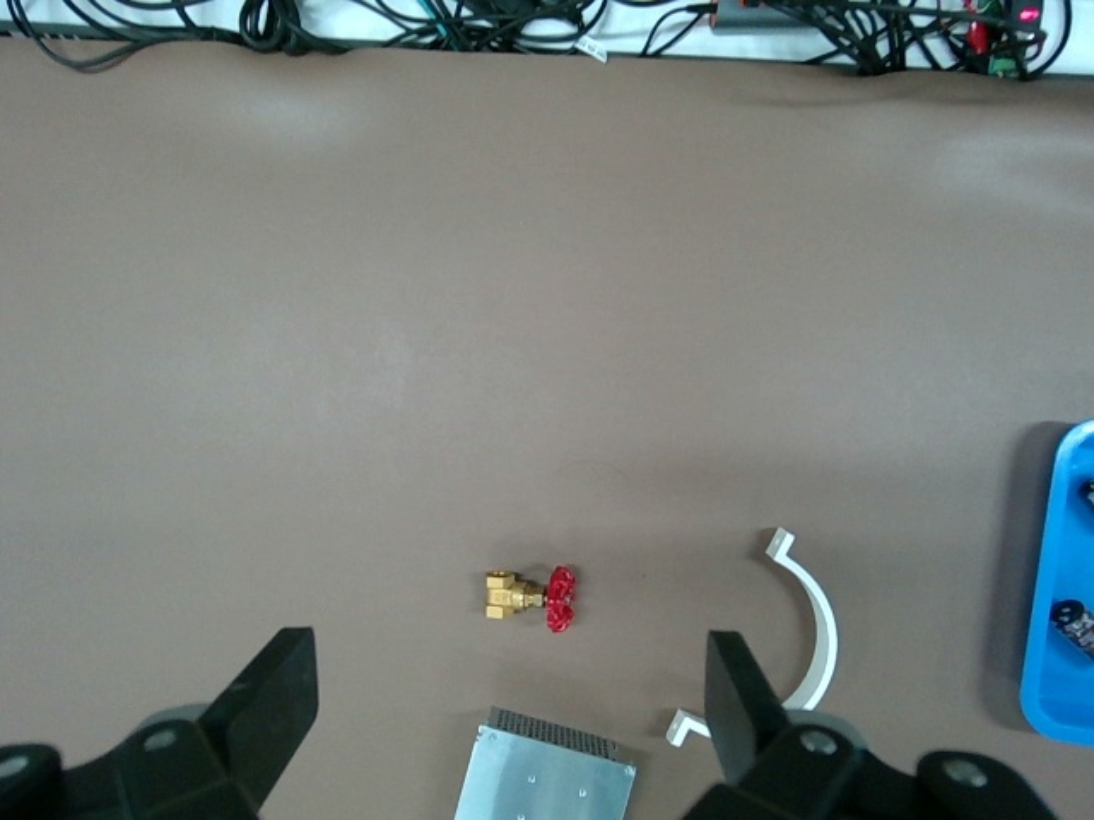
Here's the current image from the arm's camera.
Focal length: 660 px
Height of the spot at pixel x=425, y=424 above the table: 0.0 centimeters
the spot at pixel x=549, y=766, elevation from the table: 3.8 centimeters
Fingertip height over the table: 39.8 centimeters
